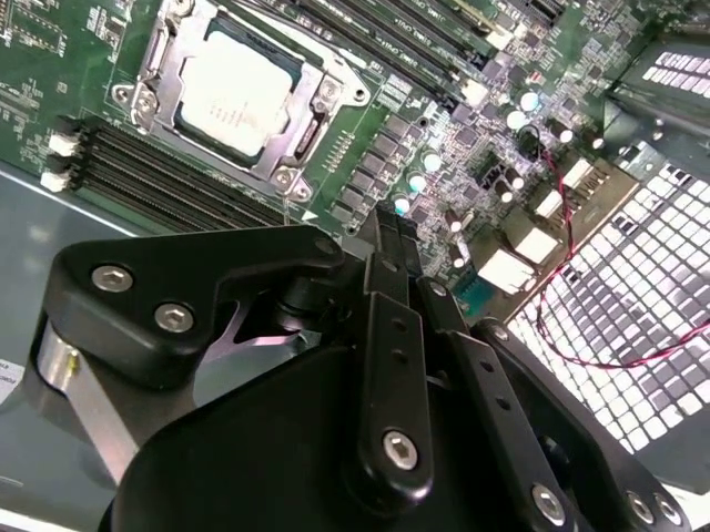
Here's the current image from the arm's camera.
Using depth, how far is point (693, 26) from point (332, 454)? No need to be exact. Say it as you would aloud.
eight inches
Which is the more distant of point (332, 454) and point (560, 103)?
point (560, 103)
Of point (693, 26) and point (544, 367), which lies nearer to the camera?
point (544, 367)
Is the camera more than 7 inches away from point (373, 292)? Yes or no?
no
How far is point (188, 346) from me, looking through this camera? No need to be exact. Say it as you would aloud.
three inches
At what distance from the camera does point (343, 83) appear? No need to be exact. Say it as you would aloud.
eight inches
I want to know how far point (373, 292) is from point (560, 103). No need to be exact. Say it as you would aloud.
six inches
